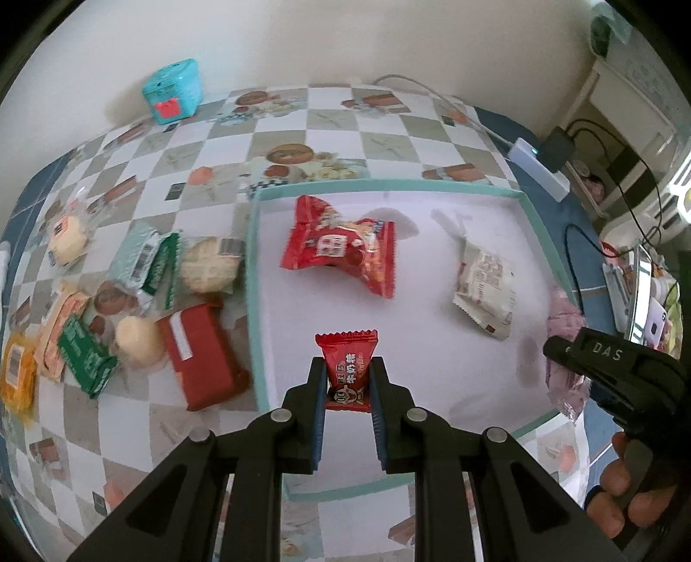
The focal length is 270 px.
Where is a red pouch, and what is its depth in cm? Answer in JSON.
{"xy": [361, 248], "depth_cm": 17.2}
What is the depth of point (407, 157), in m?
0.277
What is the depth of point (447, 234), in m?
0.237
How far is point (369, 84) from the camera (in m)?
0.342
